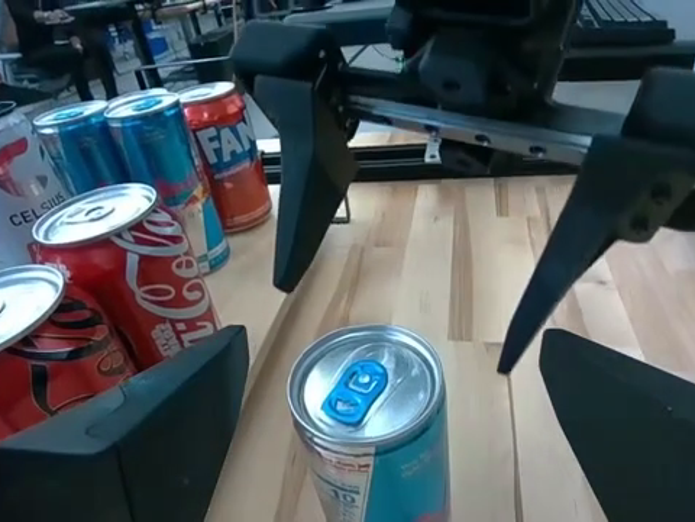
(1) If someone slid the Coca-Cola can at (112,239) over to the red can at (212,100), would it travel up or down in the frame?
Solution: up
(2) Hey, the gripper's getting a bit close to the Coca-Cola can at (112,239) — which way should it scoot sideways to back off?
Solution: right
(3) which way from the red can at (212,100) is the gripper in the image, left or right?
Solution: right
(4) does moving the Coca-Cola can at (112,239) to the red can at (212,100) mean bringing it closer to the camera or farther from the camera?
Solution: farther
